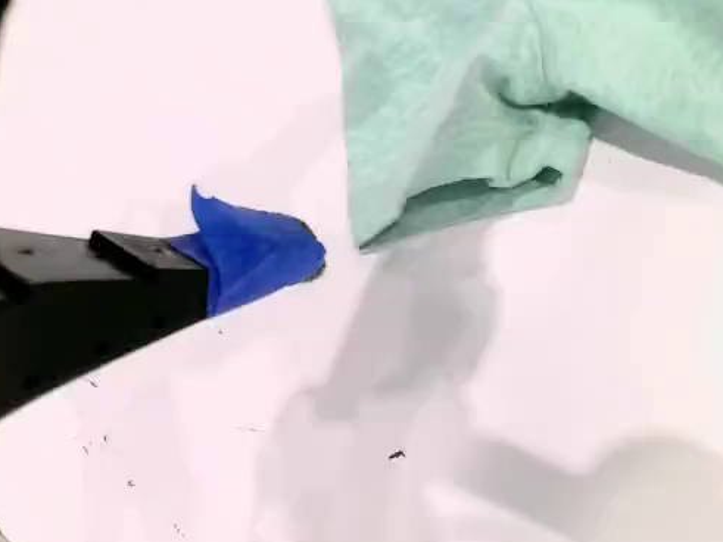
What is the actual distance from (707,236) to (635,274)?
1.6cm

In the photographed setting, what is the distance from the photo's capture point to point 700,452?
0.415ft

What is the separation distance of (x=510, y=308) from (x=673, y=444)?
0.045m

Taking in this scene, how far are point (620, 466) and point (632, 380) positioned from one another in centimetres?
2.0

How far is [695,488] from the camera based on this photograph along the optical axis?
0.415 ft

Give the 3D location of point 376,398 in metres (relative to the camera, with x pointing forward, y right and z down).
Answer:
(0.171, 0.004, 0.038)

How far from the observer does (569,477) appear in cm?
14.0

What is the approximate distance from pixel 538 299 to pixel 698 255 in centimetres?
3.4

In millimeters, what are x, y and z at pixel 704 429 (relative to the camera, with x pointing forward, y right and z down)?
(126, 67, 34)

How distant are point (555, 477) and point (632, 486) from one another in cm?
1.6

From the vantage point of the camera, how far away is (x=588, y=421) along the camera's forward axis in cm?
13.9

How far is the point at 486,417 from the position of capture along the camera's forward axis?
0.500 feet

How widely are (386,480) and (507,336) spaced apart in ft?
0.177

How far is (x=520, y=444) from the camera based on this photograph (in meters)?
0.147

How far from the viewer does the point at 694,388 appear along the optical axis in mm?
128

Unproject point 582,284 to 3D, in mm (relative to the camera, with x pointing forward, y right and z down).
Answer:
(142, 50, 3)

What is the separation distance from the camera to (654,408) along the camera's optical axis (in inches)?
5.18

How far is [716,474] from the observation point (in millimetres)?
125
